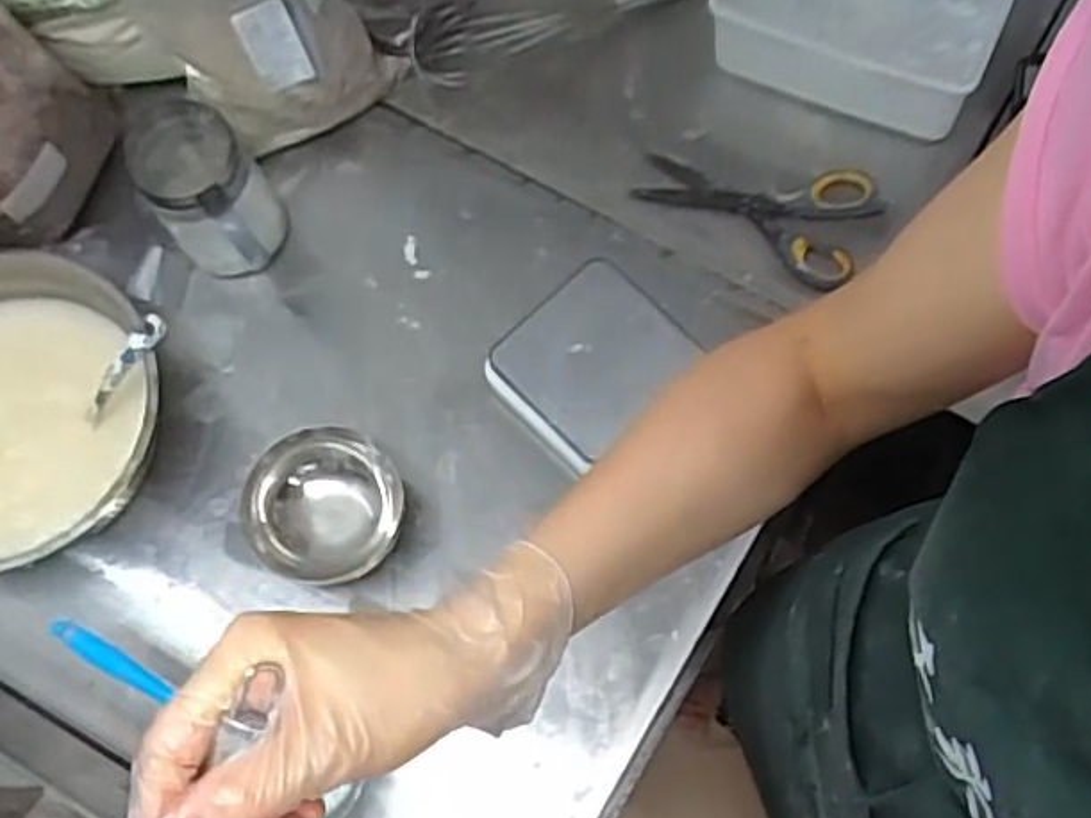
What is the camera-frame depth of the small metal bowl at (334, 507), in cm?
73.8
